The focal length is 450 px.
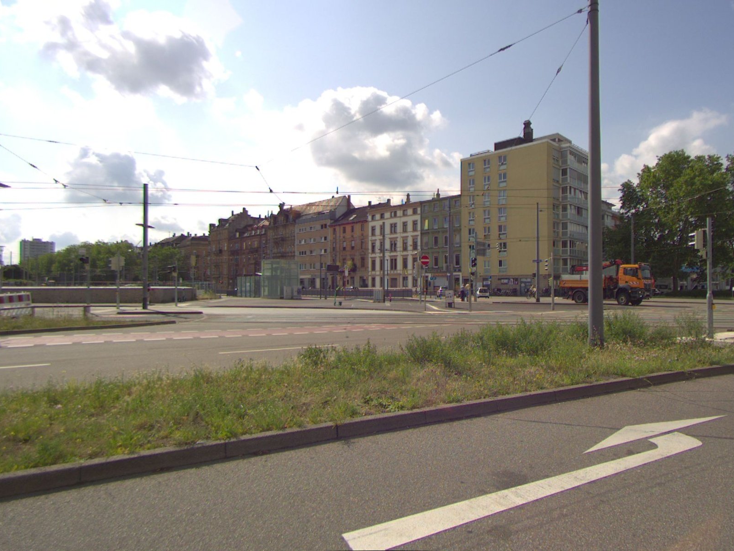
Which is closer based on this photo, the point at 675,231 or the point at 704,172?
the point at 704,172

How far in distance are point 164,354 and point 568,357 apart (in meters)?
7.82

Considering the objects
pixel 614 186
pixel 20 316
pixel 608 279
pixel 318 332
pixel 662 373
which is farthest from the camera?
pixel 614 186

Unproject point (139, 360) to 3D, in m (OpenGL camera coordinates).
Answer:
(-4.28, -1.54, -8.67)

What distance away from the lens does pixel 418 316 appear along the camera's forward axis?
2021cm

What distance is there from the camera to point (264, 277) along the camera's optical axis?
51.7 m

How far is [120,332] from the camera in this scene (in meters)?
12.9

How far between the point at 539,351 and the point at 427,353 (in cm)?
189

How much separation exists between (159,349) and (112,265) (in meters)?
21.9

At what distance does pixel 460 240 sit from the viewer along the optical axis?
77.9m

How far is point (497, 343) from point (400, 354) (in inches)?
83.2

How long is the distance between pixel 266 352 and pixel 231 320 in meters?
8.60

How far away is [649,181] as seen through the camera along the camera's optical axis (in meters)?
62.7

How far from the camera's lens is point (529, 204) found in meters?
68.7

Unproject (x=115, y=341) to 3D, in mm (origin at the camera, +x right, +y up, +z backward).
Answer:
(-6033, -1529, -11104)

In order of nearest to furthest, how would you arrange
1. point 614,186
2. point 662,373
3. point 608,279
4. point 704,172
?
point 662,373
point 608,279
point 704,172
point 614,186

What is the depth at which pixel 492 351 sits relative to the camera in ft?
29.2

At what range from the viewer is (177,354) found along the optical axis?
9405 millimetres

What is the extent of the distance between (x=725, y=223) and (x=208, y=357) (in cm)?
7112

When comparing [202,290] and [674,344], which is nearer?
[674,344]

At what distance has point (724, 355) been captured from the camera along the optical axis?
25.7ft

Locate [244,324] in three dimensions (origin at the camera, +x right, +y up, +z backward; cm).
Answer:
(-430, -165, -1606)
